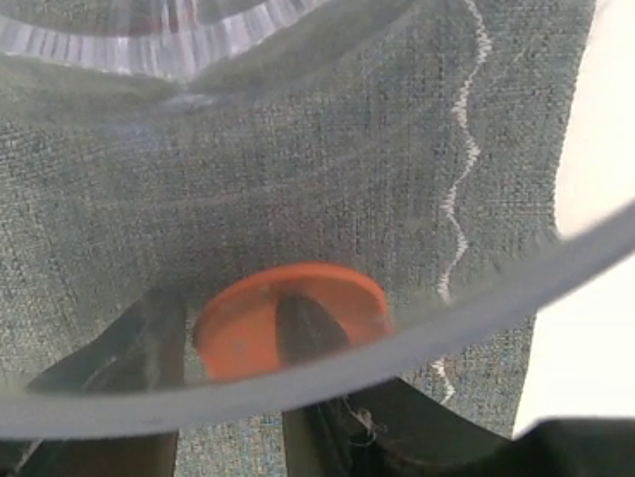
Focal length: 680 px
Input: Please report the distance between the lens and the spot at (462, 284). Measure in m.
Output: 0.160 m
Input: Can you measure the spot at (257, 455) to the spot at (289, 123)? Measure in m.
Output: 0.096 m
Input: From where this photo was taken, how far away is the spot at (257, 455)? Measure in m.
Output: 0.181 m
Input: Which is the far one, the spot at (176, 140) or the spot at (393, 288)?
Output: the spot at (393, 288)
Input: Between the spot at (393, 288) and the spot at (462, 284), what's the distance? Measure in m.
Output: 0.016 m
Input: Is the spot at (289, 123) less than 0.06 m from the camera?
Output: no
